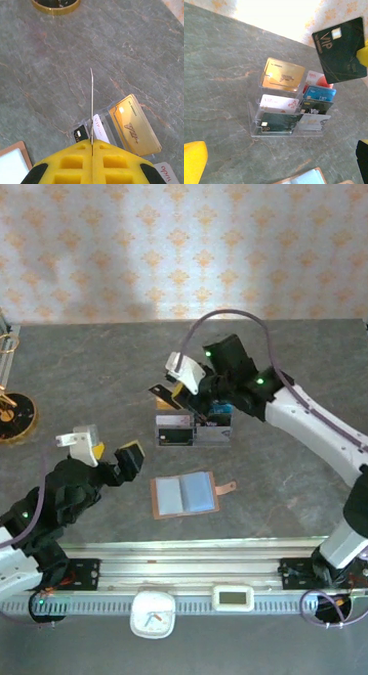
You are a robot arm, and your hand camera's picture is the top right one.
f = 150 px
### how far do the fingers have to go forward to get to the white card @ [275, 103]
A) 0.098m B) 0.386m C) 0.195m
C

### how far do the fingers have to go forward to get to the gold card @ [283, 74]
A) 0.134m B) 0.047m C) 0.080m D) 0.226m
D

### how far do the fingers have to go forward to get to the black card @ [339, 49]
A) 0.171m B) 0.117m
B

### how much left or right till im lined up with the white card @ [275, 103]
Left by 0.012m.

### How far is the gold card @ [283, 74] laterally from where the fingertips are?
Right by 0.004m.

### Which way is the black card @ [339, 49] from the fingertips, left or right, and how far?
A) left by 0.070m B) right by 0.070m
B

### on the wrist cam picture how far up or down is the black card @ [339, 49] from where the fingers aim
A) up by 0.039m B) down by 0.039m
A

